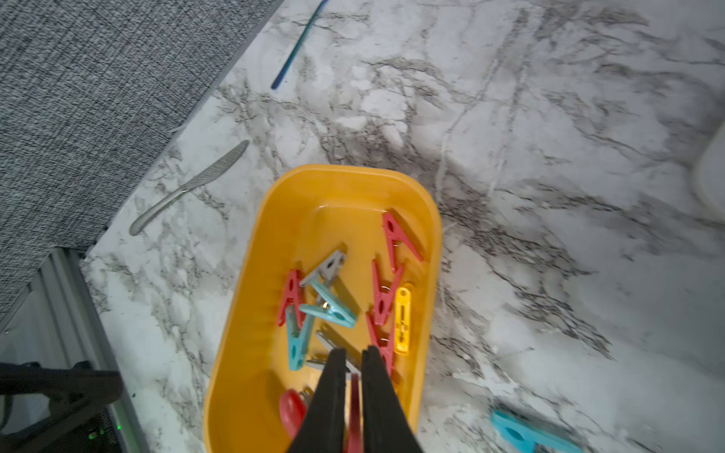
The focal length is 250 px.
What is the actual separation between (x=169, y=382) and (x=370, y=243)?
0.936ft

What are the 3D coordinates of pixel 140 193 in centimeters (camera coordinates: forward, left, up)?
(40.2, 33.7, 3.8)

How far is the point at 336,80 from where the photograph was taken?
33.2cm

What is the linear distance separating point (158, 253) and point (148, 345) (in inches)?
4.43

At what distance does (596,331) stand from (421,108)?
0.790ft

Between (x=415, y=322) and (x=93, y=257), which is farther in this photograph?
(x=93, y=257)

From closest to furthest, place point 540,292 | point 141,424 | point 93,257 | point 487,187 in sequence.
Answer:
point 540,292 < point 487,187 < point 141,424 < point 93,257

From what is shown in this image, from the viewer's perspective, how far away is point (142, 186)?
404 millimetres

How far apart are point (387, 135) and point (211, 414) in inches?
11.57

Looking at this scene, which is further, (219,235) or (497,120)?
(219,235)

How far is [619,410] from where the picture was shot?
17.8cm

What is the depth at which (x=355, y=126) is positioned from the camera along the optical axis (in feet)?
1.002

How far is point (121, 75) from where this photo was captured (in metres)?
0.388

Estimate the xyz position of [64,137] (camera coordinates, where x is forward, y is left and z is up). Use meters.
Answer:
(0.379, 0.432, 0.114)

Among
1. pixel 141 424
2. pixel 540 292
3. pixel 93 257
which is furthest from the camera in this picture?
pixel 93 257

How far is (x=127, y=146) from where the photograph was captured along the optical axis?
0.440 metres

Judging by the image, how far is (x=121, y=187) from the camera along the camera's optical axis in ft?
1.528

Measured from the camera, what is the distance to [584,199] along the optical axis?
0.705 ft

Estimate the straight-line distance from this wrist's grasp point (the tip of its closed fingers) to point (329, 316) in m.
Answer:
0.151

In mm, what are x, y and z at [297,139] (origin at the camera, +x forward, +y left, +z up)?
(329, 72, 97)

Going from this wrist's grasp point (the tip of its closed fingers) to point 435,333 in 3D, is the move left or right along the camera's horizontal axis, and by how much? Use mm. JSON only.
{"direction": "right", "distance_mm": 72}

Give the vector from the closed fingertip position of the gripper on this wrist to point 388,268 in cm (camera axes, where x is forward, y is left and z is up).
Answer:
(15.4, -3.4, 0.6)

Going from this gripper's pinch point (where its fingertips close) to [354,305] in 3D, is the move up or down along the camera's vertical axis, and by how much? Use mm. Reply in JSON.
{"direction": "down", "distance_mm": 28}

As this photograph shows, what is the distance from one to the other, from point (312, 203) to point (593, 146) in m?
0.265

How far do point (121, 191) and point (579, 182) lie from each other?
0.674 metres

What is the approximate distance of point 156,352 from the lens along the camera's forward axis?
1.035ft
